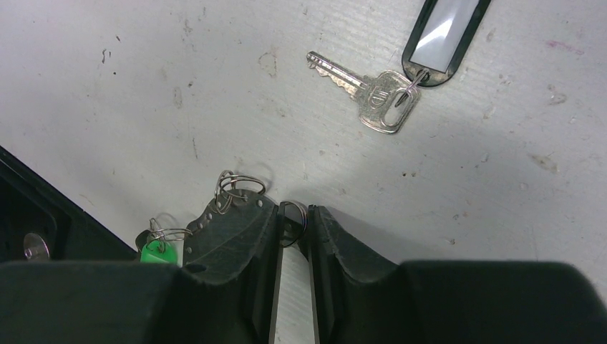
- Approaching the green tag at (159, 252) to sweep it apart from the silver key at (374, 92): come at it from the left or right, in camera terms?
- Right.
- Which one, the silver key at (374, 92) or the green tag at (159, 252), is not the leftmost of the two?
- The silver key.
